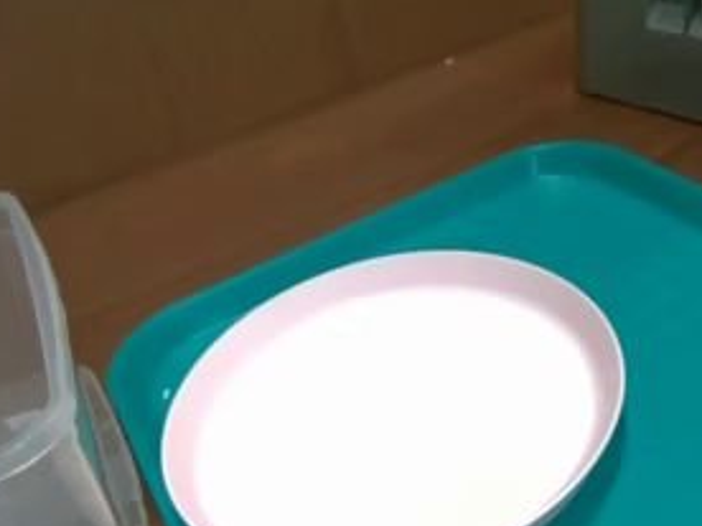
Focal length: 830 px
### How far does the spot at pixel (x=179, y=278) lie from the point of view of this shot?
~0.490 m

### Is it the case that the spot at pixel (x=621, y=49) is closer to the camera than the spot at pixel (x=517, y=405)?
no

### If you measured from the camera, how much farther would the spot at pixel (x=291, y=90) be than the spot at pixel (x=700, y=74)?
~0.157 m

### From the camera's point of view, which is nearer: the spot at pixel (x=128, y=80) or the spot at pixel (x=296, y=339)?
the spot at pixel (x=296, y=339)

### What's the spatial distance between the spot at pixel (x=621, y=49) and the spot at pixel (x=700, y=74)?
~0.062 m

